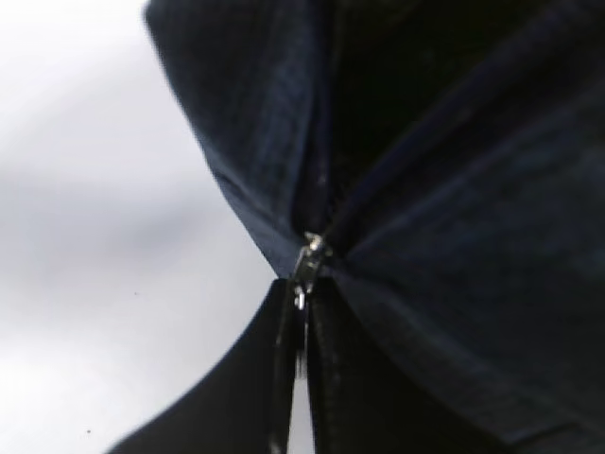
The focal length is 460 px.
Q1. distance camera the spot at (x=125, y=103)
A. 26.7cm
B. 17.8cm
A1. A

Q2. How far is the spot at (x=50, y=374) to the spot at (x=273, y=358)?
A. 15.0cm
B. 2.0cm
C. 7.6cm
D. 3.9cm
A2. A

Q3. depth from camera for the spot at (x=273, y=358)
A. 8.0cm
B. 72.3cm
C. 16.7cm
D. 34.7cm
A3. A

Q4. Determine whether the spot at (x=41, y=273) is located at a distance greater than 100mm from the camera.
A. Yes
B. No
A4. A

